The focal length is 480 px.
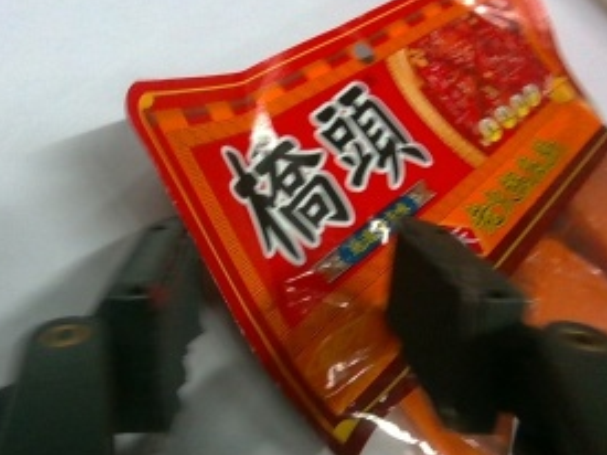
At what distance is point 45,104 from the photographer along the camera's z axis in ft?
0.376

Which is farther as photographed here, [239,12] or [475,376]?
[239,12]

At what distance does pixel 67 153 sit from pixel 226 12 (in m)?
0.079

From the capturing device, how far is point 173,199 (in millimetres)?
87

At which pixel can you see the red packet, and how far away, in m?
(367, 182), 0.133 m

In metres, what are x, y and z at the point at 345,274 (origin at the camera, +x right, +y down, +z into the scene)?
(0.010, 0.011, 0.116)

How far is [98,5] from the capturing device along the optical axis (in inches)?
5.42

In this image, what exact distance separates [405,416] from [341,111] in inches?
3.23

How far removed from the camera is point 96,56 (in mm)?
128

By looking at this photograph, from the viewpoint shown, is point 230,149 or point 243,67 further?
point 243,67

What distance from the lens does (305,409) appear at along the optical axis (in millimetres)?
96

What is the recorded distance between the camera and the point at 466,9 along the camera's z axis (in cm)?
18.5

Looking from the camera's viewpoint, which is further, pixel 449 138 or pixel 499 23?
pixel 499 23

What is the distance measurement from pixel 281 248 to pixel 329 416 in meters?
0.038

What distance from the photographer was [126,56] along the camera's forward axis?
0.133 metres

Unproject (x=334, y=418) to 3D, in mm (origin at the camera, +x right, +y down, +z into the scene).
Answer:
(6, 39, 97)

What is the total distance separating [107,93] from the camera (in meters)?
0.124

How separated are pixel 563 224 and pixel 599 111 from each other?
0.110 metres
